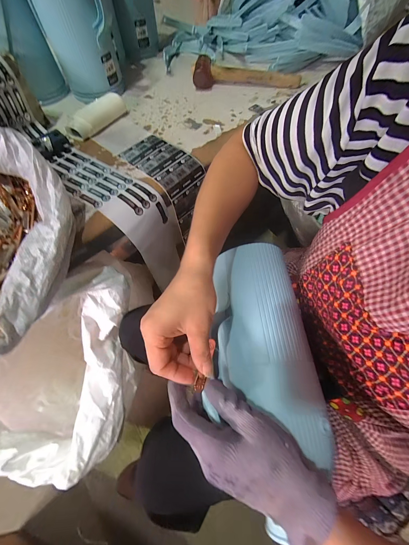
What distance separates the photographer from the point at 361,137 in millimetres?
221

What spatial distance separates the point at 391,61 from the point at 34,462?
0.662 m

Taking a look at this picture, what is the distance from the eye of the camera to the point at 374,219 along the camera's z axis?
231mm

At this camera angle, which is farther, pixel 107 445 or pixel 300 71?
pixel 300 71

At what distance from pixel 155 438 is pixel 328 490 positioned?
26.1 cm

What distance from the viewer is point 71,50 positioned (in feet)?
1.580

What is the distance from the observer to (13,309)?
283 millimetres

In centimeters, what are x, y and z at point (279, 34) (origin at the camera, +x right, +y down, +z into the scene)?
(22.1, -70.7, 65.8)

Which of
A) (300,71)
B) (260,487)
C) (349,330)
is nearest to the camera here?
(260,487)

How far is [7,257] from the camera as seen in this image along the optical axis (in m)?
0.328

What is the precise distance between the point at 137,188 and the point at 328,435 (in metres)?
0.456

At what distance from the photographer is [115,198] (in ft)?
1.303

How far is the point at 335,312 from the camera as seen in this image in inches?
10.64

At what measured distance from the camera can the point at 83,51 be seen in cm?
48.0

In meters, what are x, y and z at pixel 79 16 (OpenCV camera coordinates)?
(-0.243, -0.501, 0.432)

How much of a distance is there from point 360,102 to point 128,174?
1.228ft

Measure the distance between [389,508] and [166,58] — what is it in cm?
109.1

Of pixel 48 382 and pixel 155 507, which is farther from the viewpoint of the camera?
pixel 48 382

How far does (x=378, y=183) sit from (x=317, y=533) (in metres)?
0.300

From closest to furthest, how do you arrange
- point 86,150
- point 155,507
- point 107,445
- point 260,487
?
point 260,487, point 155,507, point 107,445, point 86,150

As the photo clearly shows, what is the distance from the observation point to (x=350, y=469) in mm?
330

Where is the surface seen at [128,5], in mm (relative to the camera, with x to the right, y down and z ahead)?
(-194, -678, 562)

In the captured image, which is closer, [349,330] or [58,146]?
[349,330]
